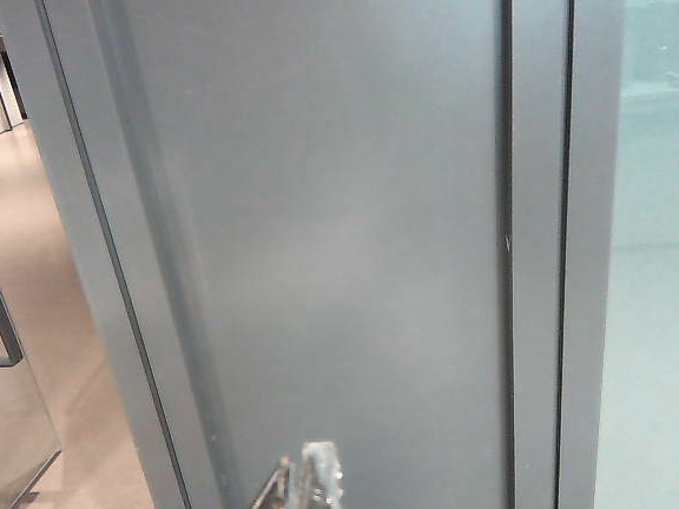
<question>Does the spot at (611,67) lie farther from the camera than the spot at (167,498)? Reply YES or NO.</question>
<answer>NO</answer>
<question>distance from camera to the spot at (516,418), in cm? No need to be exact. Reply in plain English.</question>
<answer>I'd say 33 cm.</answer>
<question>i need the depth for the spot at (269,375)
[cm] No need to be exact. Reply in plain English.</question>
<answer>35 cm or so.</answer>
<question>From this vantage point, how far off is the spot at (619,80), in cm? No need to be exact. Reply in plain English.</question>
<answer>Approximately 25 cm.</answer>
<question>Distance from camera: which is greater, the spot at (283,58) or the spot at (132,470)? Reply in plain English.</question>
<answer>The spot at (132,470) sits farther back.</answer>
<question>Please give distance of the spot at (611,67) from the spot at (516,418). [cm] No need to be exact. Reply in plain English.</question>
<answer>Around 21 cm.</answer>
